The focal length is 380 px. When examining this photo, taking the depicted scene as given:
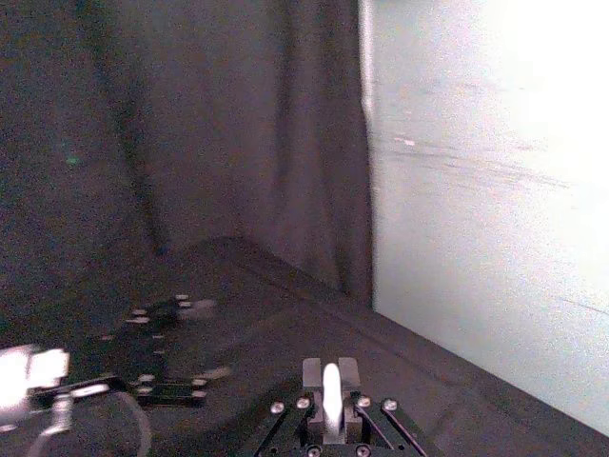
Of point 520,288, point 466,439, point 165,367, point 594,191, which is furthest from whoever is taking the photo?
point 520,288

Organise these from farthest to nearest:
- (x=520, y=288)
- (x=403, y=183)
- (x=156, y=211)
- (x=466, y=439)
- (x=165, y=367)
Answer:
(x=403, y=183), (x=156, y=211), (x=520, y=288), (x=466, y=439), (x=165, y=367)

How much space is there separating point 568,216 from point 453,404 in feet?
1.27

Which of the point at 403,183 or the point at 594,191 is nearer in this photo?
the point at 594,191

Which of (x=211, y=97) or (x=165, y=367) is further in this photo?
(x=211, y=97)

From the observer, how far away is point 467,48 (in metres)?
0.62

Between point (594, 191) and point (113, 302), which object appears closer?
point (594, 191)

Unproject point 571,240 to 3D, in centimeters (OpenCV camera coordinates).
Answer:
(42.8, 1.8, 59.4)

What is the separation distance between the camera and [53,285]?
69.0cm

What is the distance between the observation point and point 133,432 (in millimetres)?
389

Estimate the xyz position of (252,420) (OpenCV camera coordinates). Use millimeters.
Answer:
(-55, 203, 396)

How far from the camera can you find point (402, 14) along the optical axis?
27.33 inches

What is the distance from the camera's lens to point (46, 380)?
293 mm

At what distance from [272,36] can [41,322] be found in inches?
25.81

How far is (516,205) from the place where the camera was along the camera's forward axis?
0.64 meters

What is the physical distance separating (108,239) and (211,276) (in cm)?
22.5

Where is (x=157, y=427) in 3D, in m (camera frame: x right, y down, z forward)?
(-0.156, 0.212, 0.396)

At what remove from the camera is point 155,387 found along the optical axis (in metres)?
0.30

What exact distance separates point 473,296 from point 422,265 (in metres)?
0.12

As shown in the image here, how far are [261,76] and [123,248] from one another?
0.44m

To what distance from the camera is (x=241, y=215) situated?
0.85 metres

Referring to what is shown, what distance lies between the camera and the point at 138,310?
355 mm

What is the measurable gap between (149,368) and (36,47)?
550 mm
